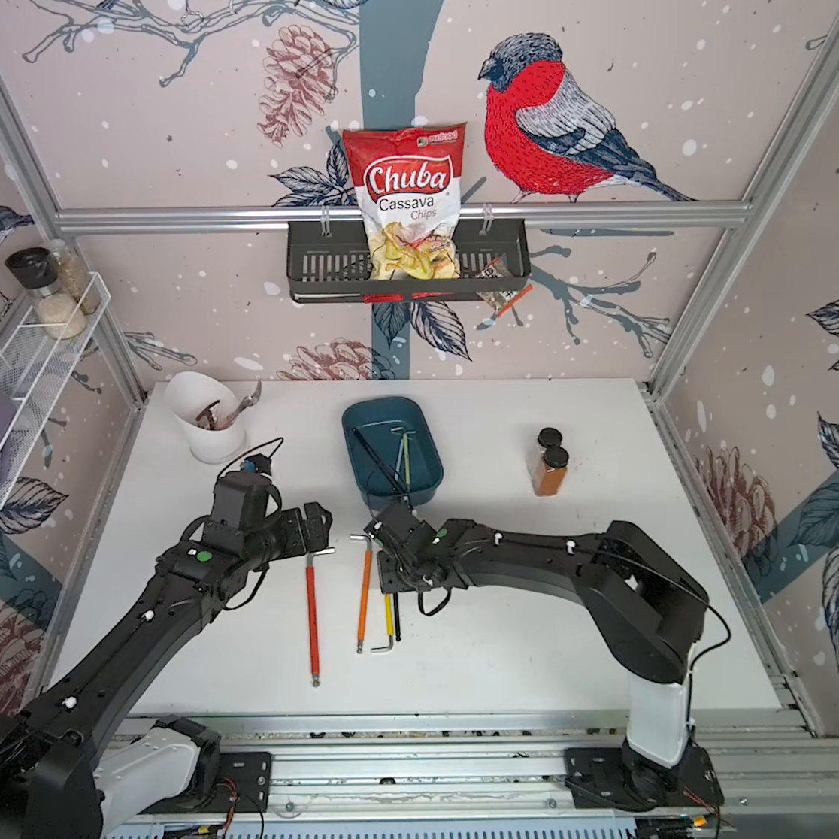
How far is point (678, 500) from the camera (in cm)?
104.6
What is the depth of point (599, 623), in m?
0.51
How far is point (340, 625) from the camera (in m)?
0.89
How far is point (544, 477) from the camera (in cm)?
101.0
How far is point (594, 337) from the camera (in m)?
1.21
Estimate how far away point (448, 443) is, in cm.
113.3
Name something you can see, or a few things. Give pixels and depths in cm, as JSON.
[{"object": "thin black hex key", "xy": [395, 484], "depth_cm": 106.2}, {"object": "white ceramic utensil cup", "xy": [206, 407], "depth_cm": 104.9}]
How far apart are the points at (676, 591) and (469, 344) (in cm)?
78.8
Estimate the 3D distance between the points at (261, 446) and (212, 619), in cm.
19.5
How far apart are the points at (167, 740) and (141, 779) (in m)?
0.08
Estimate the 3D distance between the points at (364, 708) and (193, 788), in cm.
26.1
